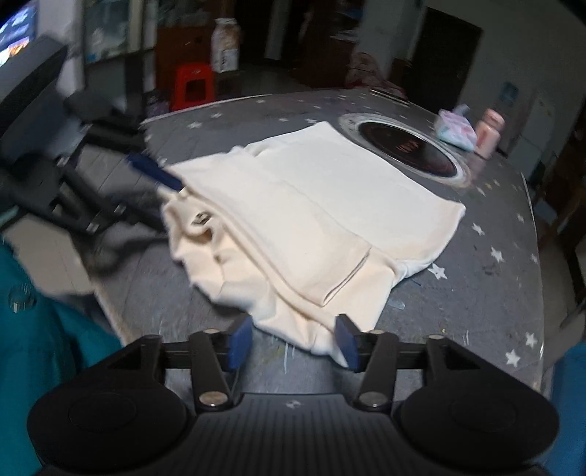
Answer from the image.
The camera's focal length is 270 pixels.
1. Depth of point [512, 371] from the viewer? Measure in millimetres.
About 187 mm from the camera.
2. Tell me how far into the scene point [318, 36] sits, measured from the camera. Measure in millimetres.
The depth is 2863 mm.
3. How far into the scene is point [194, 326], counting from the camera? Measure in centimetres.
It's 17.8 cm away.
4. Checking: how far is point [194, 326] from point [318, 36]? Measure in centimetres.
They're about 408.1 cm apart.
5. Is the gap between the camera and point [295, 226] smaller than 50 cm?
yes
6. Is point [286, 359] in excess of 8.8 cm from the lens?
yes
